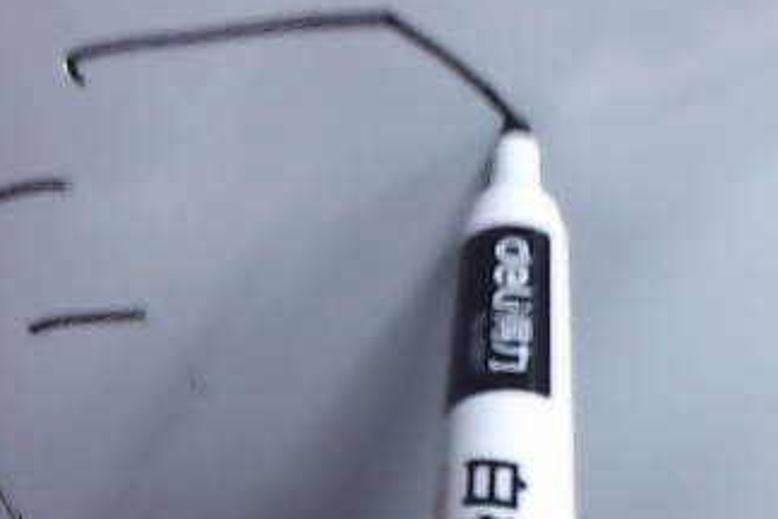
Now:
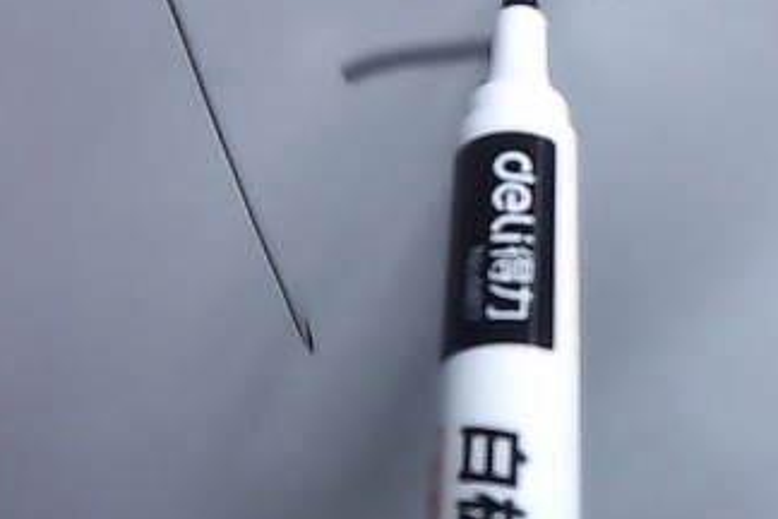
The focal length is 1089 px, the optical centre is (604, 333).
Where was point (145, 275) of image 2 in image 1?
out of view
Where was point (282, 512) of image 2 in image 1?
out of view
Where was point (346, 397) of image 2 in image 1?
out of view
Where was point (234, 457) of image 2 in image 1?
out of view
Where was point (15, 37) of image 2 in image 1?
out of view
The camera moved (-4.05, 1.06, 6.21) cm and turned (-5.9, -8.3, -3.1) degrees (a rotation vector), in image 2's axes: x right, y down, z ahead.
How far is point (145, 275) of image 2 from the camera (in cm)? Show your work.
Match in image 1: out of view, so can't triangulate
Estimated depth ≈ 22.8 cm
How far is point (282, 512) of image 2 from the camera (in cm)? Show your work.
Match in image 1: out of view, so can't triangulate
Estimated depth ≈ 27.6 cm
